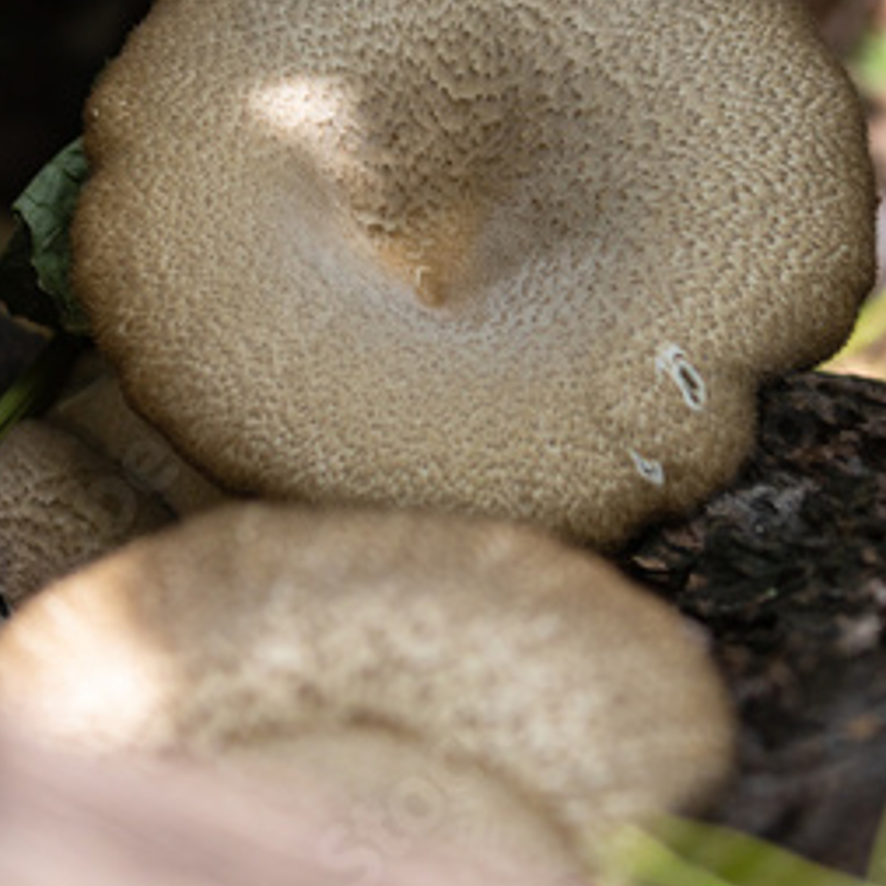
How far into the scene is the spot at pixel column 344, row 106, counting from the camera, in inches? About 11.7 inches.
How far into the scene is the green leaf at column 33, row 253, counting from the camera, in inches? About 11.7 inches.
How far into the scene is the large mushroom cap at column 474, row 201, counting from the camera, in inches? About 11.9 inches.
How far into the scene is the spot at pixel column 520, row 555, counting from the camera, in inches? About 9.9 inches.
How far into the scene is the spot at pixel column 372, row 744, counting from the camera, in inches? About 9.6 inches.
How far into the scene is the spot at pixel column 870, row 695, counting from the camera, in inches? About 10.1 inches.
